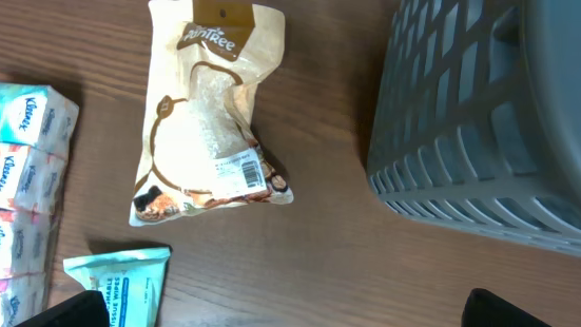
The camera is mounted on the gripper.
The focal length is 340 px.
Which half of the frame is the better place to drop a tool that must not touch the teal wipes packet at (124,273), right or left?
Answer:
right
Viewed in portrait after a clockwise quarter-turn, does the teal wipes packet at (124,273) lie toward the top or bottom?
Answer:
top
